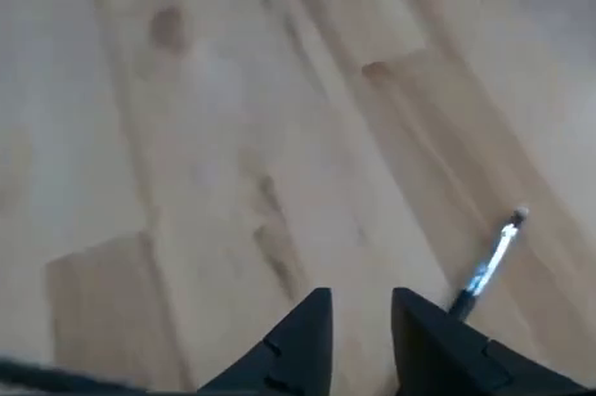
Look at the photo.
Does the TCP fall short of the thin dark silver-tipped brush near (484, 273) after 7 cm along its heading? No
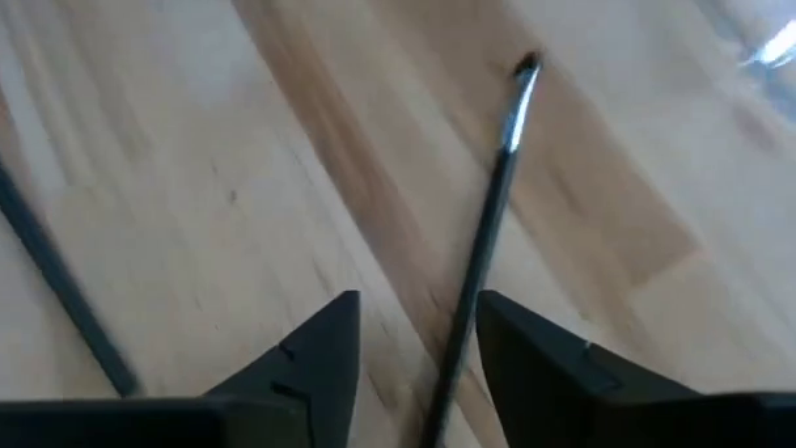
Does the TCP fall short of the silvery ferrule near (519, 112) after 7 cm along its heading? No
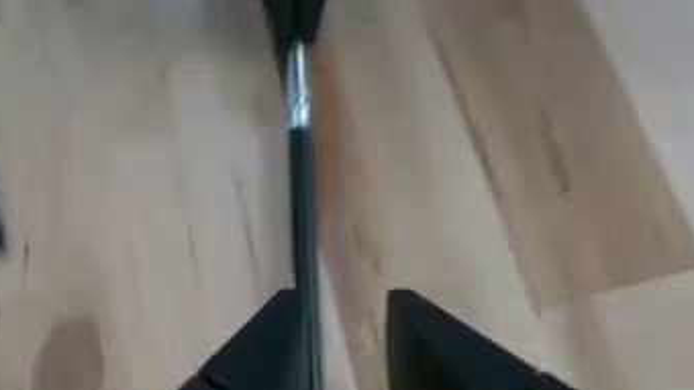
Does the TCP fall short of the handle near (296, 241) after 10 cm along its heading? No
